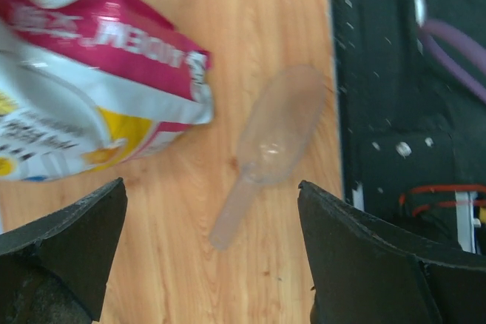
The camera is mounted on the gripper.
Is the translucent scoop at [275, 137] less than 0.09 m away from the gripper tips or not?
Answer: no
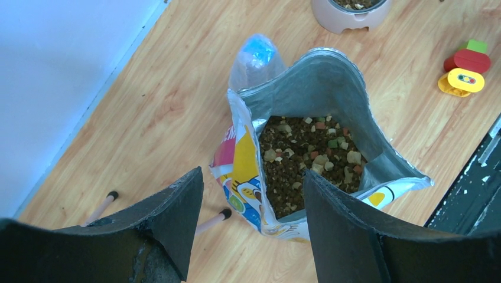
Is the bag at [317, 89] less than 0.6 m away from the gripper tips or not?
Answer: yes
